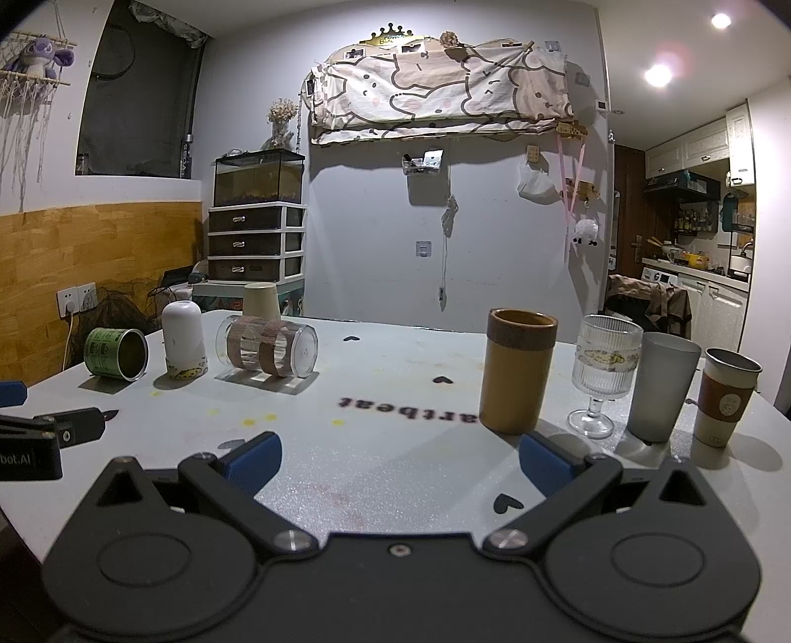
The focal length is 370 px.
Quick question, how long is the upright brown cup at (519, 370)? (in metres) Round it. 0.13 m
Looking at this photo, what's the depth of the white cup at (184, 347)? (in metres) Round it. 0.44 m
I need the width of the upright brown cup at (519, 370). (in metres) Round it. 0.07 m
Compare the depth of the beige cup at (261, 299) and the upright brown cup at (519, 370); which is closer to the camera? The upright brown cup
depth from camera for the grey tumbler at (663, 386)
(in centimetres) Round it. 32 cm
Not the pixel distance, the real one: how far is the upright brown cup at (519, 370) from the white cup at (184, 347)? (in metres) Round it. 0.42 m
